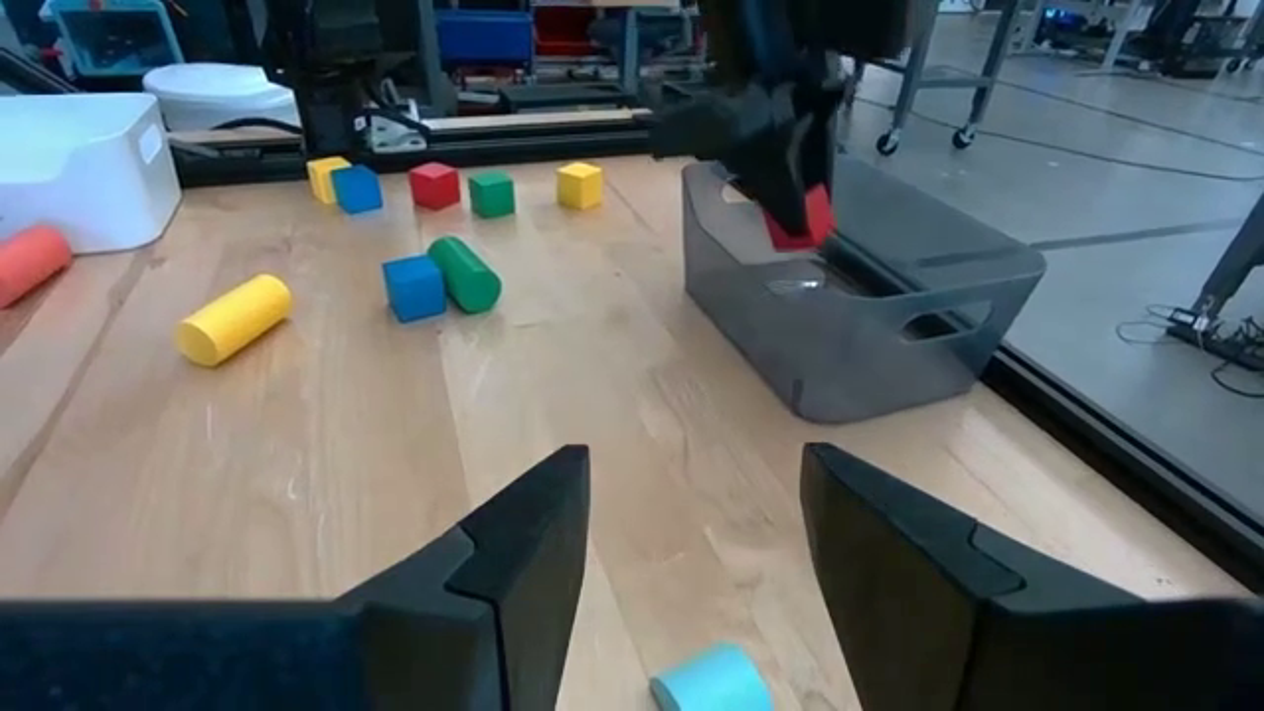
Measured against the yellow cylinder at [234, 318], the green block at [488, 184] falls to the right in the image.
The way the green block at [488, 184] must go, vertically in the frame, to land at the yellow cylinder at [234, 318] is down.
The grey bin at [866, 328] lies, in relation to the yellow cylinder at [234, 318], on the right side of it in the image.
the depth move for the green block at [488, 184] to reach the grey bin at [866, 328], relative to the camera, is closer
